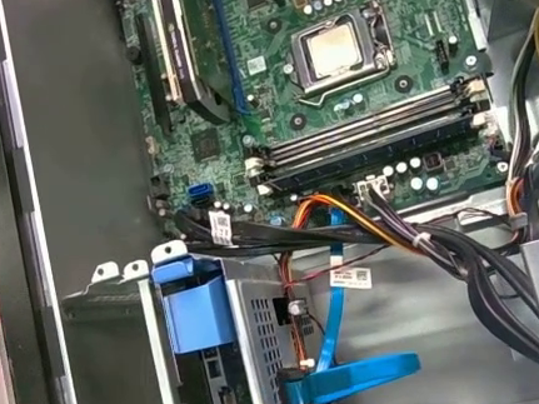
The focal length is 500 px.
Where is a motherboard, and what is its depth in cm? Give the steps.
Location: (293, 80)
Edge pixels: (140, 104), (485, 57)
Span in the image = sqrt((485 - 140)^2 + (104 - 57)^2) = 348 px
Physical span ≈ 25.4 cm
Distance = focal length * physical span / span in the image = 500 * 25.4 / 348 = 36.5 cm
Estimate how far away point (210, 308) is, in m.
0.213
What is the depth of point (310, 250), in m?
0.343
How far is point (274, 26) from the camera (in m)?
0.361
